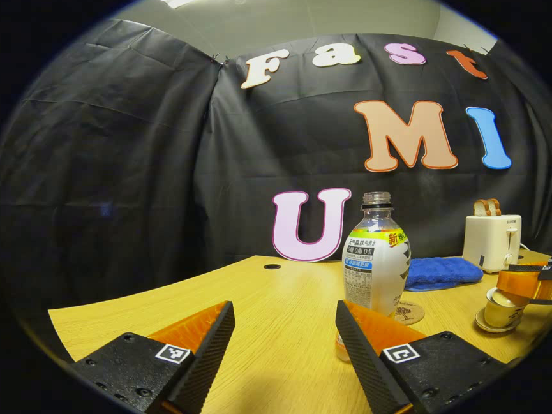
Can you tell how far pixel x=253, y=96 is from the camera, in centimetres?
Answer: 99.1
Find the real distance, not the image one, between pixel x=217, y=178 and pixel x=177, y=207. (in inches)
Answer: 10.2
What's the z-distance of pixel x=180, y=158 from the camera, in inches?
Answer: 36.6
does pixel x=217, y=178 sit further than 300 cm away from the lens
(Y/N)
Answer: N
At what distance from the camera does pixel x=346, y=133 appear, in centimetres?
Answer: 74.9
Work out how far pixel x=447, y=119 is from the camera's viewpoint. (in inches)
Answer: 20.7
